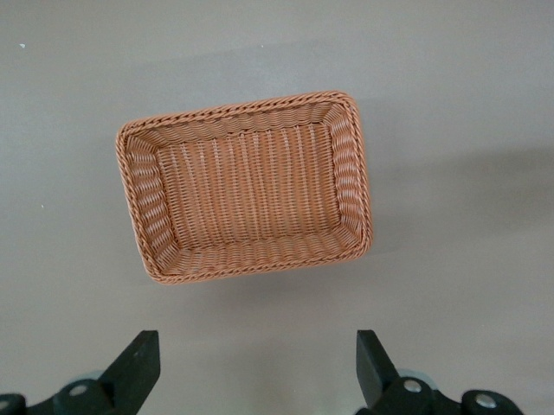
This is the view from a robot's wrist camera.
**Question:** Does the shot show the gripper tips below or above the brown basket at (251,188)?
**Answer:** below

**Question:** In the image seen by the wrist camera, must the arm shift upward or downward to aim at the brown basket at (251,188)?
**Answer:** up

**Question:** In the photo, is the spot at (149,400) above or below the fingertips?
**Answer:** below

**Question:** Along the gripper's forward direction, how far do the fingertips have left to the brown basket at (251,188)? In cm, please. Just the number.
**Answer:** 37.5

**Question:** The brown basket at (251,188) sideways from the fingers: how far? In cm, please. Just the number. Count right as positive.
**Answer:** -3.5

